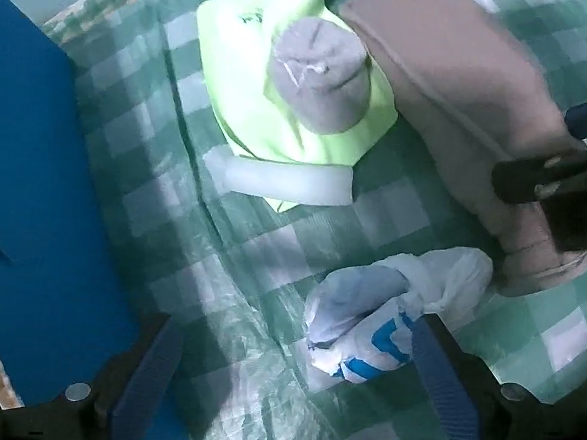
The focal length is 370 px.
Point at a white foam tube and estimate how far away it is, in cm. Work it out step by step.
Position in the image: (285, 182)
Opposite edges: (276, 199), (280, 163)
Size in the image = √((280 − 276)² + (199 − 163)²) = 36 px
Physical size ≈ 2.0 cm
Distance = focal length × physical size ÷ size in the image = 370 × 2.0 ÷ 36 = 20.6 cm
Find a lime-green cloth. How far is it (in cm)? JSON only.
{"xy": [261, 80], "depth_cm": 20.8}
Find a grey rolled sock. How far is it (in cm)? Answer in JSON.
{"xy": [321, 80], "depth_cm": 16.8}
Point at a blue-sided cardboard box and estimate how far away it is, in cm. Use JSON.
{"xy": [28, 188], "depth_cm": 14.0}
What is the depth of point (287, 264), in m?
0.195
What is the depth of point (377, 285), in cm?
15.4
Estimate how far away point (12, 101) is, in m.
0.145
